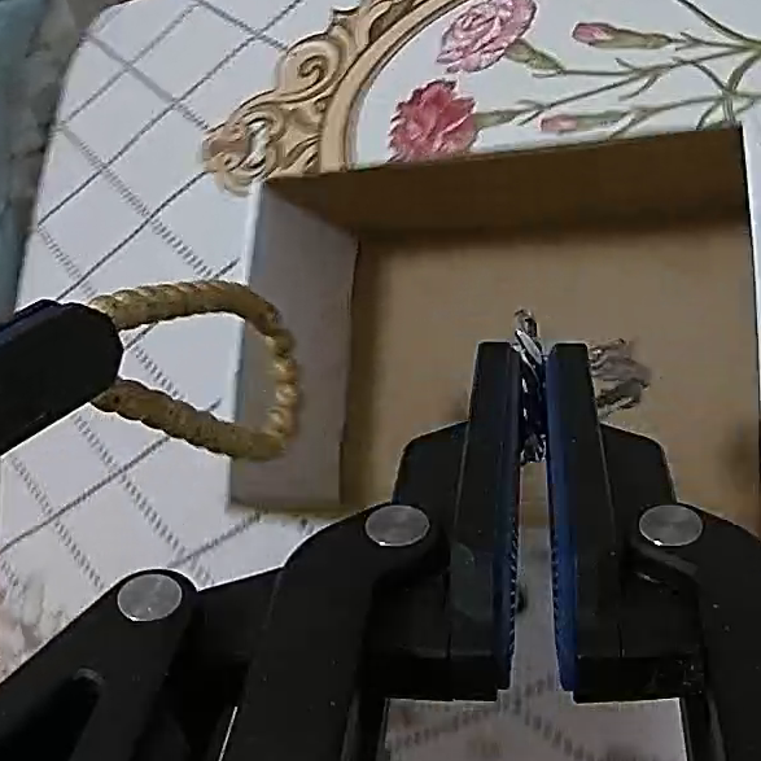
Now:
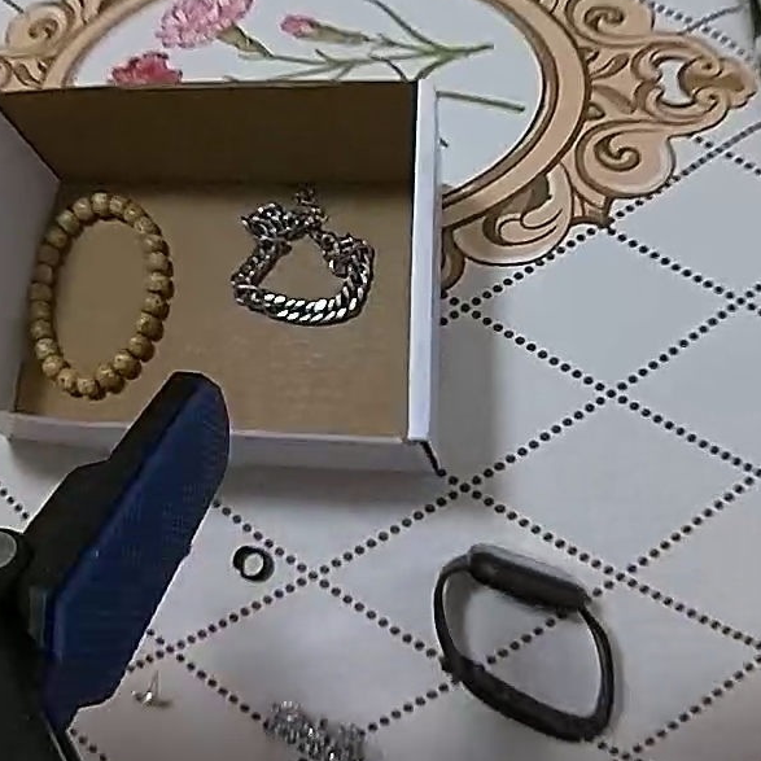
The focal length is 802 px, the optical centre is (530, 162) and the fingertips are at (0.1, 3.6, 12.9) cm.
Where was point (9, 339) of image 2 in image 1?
[327, 413]
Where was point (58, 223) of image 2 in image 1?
[363, 291]
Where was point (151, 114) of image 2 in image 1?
[448, 179]
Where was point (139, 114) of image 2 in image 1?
[435, 180]
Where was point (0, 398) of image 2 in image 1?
[323, 484]
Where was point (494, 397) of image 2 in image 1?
out of view
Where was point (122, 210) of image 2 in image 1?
[431, 269]
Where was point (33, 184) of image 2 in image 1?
[330, 258]
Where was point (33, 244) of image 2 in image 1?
[339, 315]
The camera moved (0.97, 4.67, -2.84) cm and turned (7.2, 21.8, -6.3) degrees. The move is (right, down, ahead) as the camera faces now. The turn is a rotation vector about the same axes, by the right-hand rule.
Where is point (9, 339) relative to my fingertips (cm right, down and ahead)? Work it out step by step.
Match in image 1: (327, 413)
Lens distortion: too large to triangulate
Depth: about 26.7 cm
Right of the camera: about -21.0 cm
Down from the camera: about 7.1 cm
From the fingertips = (right, down, depth) - fingertips = (-21.0, 7.1, 26.7) - (0.1, 3.6, 12.9) = (-21.1, 3.5, 13.8) cm
Between the fingers? no
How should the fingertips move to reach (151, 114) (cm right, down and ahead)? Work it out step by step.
Match in image 1: (448, 179)
Lens distortion: large, but it has little effect on this depth
Without the rotation = (448, 179) rotated by (-7.2, -21.8, 6.3) degrees = (100, 261)
Parallax in y = 261 - 114 = 147 px
Pixels from centre = 261 - 162 = 99 px
Depth = (focal length * move down - pixels from centre * move ahead) / parallax = (802 * 4.67 - 99 * (-2.84)) / 147 = (3745.34 - (-281.16)) / 147 = 4026.5 / 147 = 27.4 cm
Right of the camera: about -14.1 cm
Down from the camera: about -1.8 cm
From the fingertips = (right, down, depth) - fingertips = (-14.1, -1.8, 27.4) - (0.1, 3.6, 12.9) = (-14.2, -5.4, 14.5) cm
Between the fingers? no
